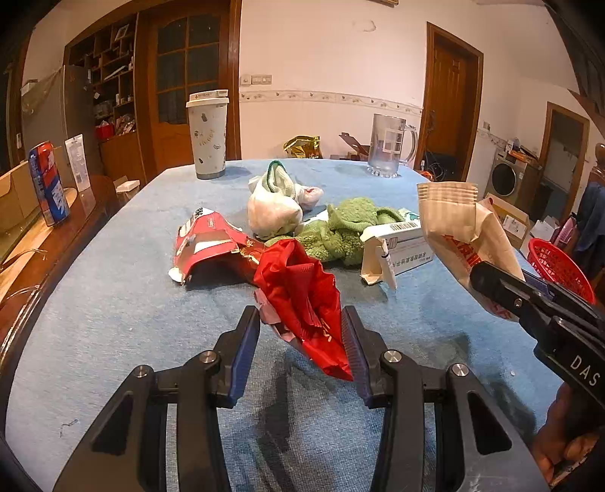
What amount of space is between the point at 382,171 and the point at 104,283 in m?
0.573

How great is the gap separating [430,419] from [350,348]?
99 millimetres

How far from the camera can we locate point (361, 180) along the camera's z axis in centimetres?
46.9

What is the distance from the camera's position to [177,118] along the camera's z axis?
72.80 inches

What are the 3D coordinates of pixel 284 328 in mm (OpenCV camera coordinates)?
(-8, 38, 109)

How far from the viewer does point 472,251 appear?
110 mm

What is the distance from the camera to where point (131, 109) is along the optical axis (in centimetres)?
149.2

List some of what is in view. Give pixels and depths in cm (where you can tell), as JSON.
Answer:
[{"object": "torn red carton", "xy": [204, 242], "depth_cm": 19.3}, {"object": "white plastic bag", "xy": [272, 211], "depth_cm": 23.9}, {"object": "glass mug", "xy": [389, 148]}, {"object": "torn snack wrapper", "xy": [302, 302], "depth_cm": 10.7}, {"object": "crumpled green towel", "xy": [348, 226], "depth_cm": 21.3}, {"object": "blue tablecloth", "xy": [113, 322], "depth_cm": 15.2}]

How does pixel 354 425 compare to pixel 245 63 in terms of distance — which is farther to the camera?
pixel 245 63

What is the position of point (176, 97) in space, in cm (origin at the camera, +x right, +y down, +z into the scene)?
(-126.5, -156.3, 171.3)

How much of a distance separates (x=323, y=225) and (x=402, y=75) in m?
2.470

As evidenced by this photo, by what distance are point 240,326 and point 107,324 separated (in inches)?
6.26

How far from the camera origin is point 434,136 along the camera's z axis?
227.0 cm

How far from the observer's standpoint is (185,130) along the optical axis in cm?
194.1

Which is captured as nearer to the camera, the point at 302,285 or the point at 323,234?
the point at 302,285

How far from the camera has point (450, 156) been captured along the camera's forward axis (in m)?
2.439

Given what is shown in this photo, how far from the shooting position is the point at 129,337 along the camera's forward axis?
5.68 inches
